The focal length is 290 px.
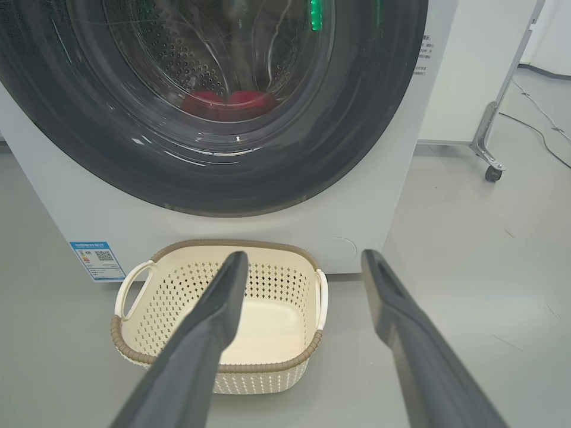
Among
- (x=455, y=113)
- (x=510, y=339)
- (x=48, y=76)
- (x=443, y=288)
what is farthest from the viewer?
(x=455, y=113)

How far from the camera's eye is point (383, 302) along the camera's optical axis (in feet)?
0.25

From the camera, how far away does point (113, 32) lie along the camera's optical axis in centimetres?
38.3

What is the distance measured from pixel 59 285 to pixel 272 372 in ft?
1.73

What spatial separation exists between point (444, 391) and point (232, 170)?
0.40 m

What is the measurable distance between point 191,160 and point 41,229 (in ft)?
1.97

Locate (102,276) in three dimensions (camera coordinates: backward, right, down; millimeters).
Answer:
(-580, -360, 123)

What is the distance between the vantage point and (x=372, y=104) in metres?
0.36

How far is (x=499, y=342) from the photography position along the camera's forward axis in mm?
525

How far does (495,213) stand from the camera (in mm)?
863

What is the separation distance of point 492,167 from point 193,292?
106.8 centimetres

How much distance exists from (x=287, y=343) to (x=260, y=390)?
4.73 inches

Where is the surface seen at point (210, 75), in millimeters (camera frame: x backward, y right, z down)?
(-459, -113, -212)

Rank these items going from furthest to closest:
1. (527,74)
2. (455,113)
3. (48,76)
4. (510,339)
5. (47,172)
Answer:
(527,74)
(455,113)
(510,339)
(47,172)
(48,76)

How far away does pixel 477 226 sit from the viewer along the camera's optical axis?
80.8 centimetres

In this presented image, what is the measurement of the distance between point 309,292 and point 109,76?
1.414 feet

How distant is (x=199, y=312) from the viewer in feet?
0.26

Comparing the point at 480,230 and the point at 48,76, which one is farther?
the point at 480,230

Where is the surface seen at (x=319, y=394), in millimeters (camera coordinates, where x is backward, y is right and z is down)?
(-452, 55, 292)

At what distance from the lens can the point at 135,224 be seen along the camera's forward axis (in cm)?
50.4

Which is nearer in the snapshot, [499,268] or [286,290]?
[286,290]

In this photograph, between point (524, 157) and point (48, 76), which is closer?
point (48, 76)

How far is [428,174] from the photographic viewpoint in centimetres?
104.2
